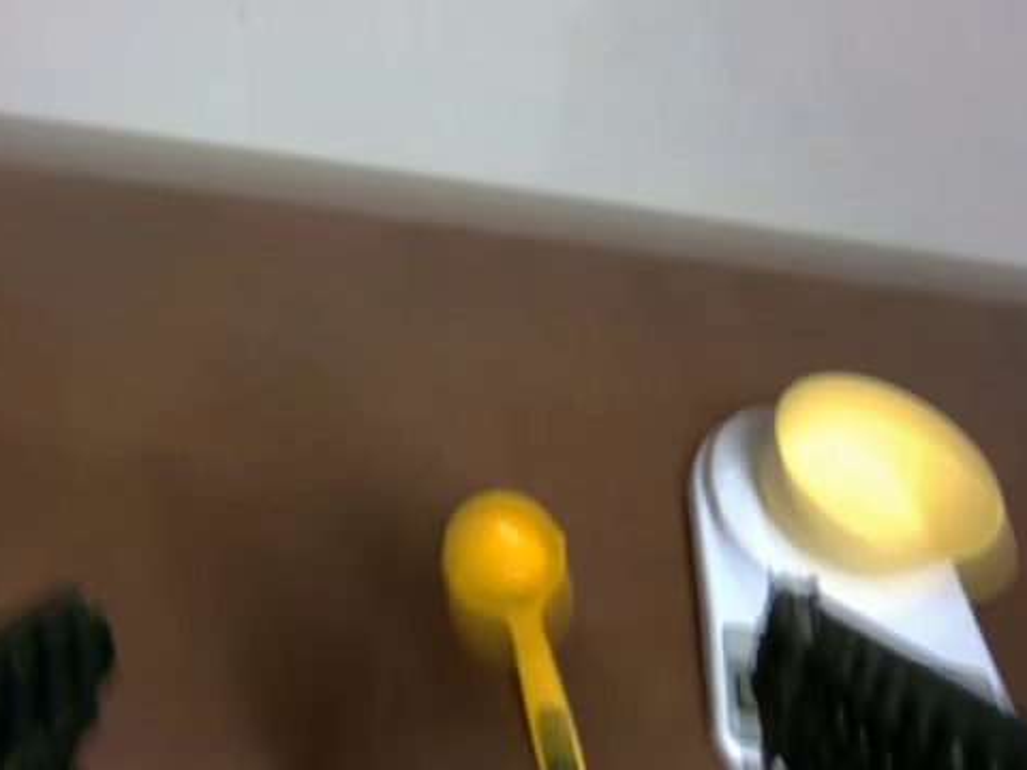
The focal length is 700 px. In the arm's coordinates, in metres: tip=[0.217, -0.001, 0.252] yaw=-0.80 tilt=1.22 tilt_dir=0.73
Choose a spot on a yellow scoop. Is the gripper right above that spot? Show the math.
Yellow scoop: at (506, 574)
Where the gripper would land: below the image
Gap right in the image: about 0.067 m
Gap up in the image: about 0.147 m
Image right, in the arm's axes = (cos(yaw), sin(yaw)) = (cos(-0.80), sin(-0.80)) = (0.697, -0.717)
Image up, in the arm's axes = (-sin(yaw), cos(yaw)) = (0.717, 0.697)
Move = gap right * image right + gap up * image up = 0.067 * (0.697, -0.717) + 0.147 * (0.717, 0.697) = (0.152, 0.054) m
Goal = tip + move = (0.217, -0.001) + (0.152, 0.054) = (0.369, 0.053) m
Distance to move = sqrt(0.152^2 + 0.054^2) = 0.161 m
Lined up (within 0.02 m)? 0.161 >= 0.02, so no
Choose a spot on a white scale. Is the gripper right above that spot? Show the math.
White scale: at (914, 602)
Where the gripper would land: below the image
Gap right in the image: about 0.289 m
Gap up in the image: about 0.134 m
Image right, in the arm's axes = (cos(yaw), sin(yaw)) = (cos(-0.80), sin(-0.80)) = (0.697, -0.717)
Image up, in the arm's axes = (-sin(yaw), cos(yaw)) = (0.717, 0.697)
Move = gap right * image right + gap up * image up = 0.289 * (0.697, -0.717) + 0.134 * (0.717, 0.697) = (0.298, -0.114) m
Goal = tip + move = (0.217, -0.001) + (0.298, -0.114) = (0.515, -0.115) m
Distance to move = sqrt(0.298^2 + (-0.114)^2) = 0.319 m
Lined up (within 0.02 m)? 0.319 >= 0.02, so no
